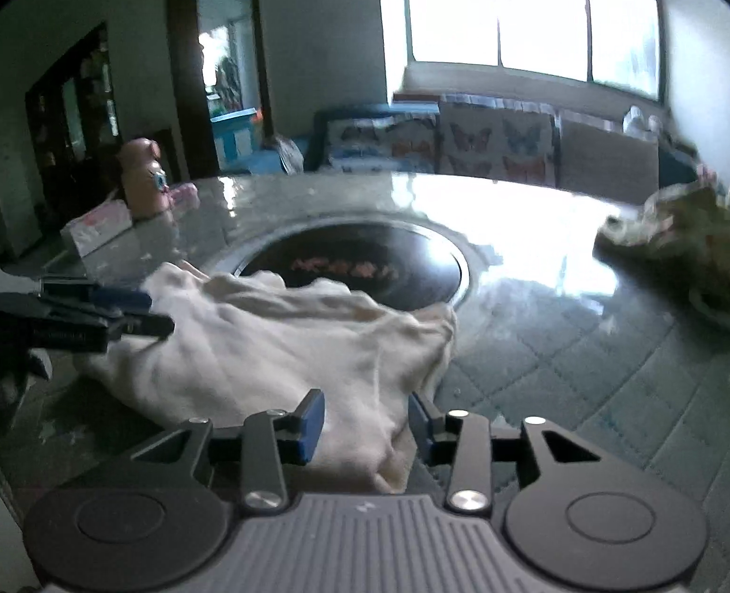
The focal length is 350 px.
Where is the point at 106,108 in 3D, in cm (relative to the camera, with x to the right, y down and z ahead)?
(-253.6, -189.1, 234.8)

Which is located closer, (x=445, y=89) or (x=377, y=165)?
(x=377, y=165)

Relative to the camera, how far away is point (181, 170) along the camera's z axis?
2.48m

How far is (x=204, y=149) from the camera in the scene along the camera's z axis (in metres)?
2.52

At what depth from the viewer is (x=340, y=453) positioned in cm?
14.4

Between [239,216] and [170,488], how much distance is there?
50.2cm

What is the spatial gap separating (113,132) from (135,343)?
3.50 m

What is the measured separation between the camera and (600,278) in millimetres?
309

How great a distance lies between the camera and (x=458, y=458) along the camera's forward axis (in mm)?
68

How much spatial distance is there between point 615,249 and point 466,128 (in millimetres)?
1500

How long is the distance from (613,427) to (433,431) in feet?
0.54

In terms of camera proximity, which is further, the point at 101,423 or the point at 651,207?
the point at 651,207

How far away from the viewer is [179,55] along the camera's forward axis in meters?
1.93

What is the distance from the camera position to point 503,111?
4.912 feet

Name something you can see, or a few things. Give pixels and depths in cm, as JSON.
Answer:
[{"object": "pink bottle", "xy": [141, 177], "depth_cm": 52.3}]

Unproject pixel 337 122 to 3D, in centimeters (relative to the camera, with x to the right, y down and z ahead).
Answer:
(-15.5, -99.4, 181.7)

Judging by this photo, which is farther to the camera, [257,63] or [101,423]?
[257,63]

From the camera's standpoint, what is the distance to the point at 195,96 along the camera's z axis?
7.343 ft
